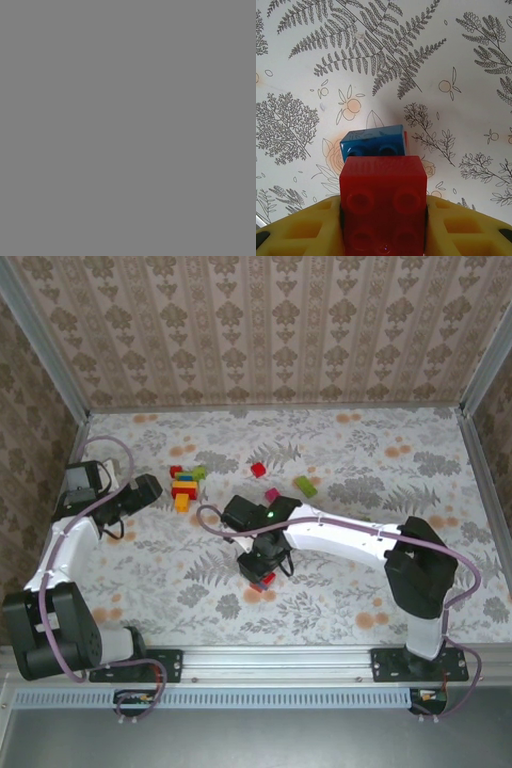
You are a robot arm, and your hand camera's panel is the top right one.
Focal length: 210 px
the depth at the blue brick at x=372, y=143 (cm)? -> 10.3 cm
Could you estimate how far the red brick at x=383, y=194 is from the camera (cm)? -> 7.7 cm
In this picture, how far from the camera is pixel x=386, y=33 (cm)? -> 14.0 cm
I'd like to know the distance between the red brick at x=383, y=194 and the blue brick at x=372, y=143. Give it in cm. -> 3.2 cm
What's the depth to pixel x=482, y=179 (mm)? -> 162 mm
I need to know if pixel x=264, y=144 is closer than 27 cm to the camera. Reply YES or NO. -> YES
